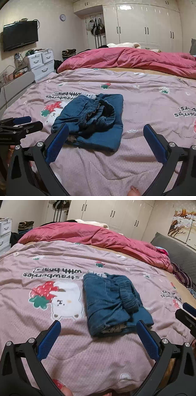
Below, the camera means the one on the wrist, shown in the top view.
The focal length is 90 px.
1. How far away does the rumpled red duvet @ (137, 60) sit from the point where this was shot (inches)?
28.4 inches
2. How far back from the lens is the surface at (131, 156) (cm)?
15.7 centimetres
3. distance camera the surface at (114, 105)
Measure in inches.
11.7 inches
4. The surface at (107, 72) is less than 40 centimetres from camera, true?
no
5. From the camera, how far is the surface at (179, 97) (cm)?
29.7 centimetres
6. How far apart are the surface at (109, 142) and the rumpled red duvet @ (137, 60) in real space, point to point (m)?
0.761 metres
